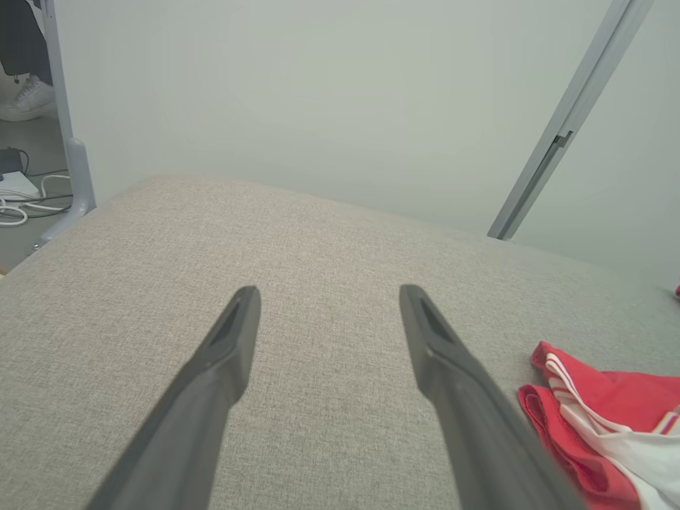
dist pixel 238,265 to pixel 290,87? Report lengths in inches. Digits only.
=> 19.7
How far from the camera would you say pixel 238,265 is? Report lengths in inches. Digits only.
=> 13.1
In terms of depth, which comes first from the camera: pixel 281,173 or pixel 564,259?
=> pixel 564,259
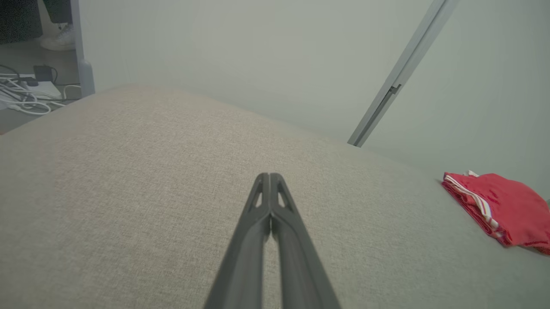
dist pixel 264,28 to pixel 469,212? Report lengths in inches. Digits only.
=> 26.6
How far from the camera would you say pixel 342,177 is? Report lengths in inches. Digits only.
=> 13.2
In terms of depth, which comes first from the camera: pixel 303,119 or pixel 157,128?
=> pixel 157,128
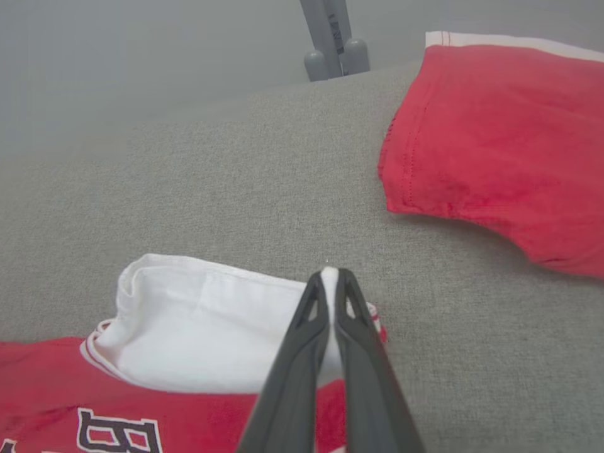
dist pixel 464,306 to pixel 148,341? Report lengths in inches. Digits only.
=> 6.4
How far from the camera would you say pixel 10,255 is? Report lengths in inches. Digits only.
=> 12.8
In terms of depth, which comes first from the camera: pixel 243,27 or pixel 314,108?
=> pixel 314,108
